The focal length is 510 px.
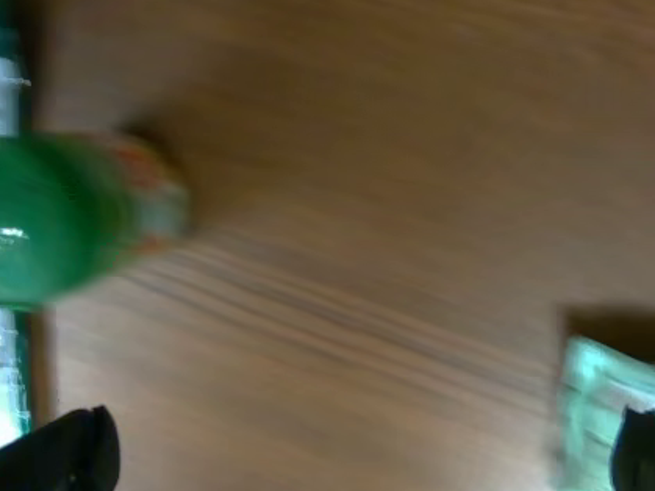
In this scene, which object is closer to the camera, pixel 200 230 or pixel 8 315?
pixel 200 230

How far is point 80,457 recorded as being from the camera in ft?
0.29

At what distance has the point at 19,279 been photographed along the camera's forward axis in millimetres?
196

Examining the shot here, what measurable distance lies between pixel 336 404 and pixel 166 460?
0.391ft

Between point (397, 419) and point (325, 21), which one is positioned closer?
point (325, 21)

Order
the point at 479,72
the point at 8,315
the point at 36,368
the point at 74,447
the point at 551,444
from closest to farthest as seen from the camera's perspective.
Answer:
the point at 74,447 → the point at 479,72 → the point at 551,444 → the point at 8,315 → the point at 36,368

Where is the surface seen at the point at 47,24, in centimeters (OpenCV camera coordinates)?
(-14.0, -11.1, 26.2)

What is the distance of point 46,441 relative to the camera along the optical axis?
8.0cm

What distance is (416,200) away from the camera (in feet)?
0.78

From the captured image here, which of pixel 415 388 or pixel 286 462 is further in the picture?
pixel 286 462

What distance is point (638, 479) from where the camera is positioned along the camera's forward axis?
0.08m

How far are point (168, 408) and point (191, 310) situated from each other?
67 mm

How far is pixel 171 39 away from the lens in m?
0.25

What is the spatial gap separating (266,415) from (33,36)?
23.3 cm

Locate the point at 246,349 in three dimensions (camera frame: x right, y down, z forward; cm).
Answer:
(-4.4, 5.7, 27.8)

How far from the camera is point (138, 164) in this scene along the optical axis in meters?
0.23

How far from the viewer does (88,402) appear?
12.38 inches

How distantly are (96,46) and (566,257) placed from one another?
0.25 metres

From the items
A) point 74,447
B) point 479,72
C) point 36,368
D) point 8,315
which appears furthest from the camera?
point 36,368

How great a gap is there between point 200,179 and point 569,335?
19.5 centimetres

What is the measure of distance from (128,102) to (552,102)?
0.661 feet

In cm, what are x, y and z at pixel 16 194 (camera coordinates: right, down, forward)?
(-11.2, -1.8, 18.8)

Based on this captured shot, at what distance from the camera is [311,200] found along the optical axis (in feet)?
0.82
